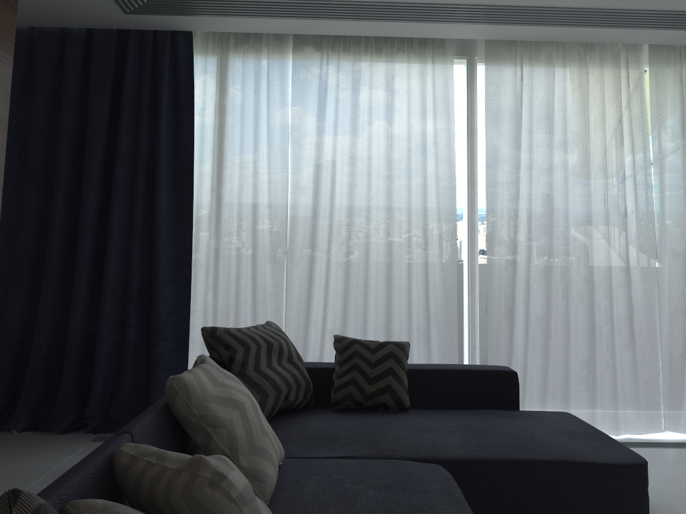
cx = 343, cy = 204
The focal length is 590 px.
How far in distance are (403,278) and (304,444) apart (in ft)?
5.37

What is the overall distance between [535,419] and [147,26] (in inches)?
128

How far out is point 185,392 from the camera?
5.73 ft

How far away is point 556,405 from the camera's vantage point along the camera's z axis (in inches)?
147

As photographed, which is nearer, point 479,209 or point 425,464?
point 425,464

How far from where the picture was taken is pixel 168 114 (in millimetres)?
3859

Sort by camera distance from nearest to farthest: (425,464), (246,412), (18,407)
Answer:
(246,412) → (425,464) → (18,407)

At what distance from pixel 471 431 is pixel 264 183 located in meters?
2.06

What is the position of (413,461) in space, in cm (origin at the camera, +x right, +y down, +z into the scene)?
(27, 99, 228)

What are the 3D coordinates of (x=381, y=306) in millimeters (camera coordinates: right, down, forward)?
(249, 660, 3827)

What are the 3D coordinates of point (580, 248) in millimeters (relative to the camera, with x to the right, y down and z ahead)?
(1547, 289, 3855)

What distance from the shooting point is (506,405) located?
3132mm

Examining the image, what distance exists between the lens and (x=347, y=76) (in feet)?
13.2

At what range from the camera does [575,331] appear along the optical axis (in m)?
3.82

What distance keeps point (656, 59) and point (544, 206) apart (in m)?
1.29

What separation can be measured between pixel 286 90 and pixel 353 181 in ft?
2.52

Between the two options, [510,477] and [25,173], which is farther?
[25,173]

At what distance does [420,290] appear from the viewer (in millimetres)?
3847

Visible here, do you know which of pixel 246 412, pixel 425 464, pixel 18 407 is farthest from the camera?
pixel 18 407

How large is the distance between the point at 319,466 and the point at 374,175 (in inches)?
85.7

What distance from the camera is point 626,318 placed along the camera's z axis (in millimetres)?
3787

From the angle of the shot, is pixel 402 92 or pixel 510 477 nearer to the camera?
pixel 510 477

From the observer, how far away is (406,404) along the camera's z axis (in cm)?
292
